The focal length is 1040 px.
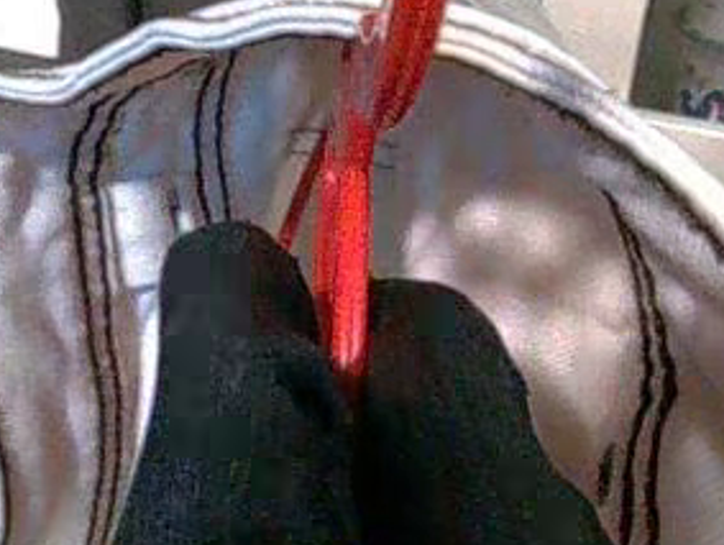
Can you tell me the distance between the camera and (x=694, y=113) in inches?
27.98

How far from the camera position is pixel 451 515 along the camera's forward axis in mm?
65

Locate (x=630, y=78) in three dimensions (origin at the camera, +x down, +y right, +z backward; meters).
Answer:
(-0.128, 0.173, -0.695)

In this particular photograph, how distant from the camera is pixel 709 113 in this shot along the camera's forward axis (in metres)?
0.717

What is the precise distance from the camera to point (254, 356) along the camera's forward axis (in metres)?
0.071

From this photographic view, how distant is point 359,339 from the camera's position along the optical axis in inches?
3.21

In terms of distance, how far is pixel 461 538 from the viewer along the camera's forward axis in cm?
6.4

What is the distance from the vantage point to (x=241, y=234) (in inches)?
3.51

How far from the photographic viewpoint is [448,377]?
74 mm

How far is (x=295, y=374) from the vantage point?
0.070 metres
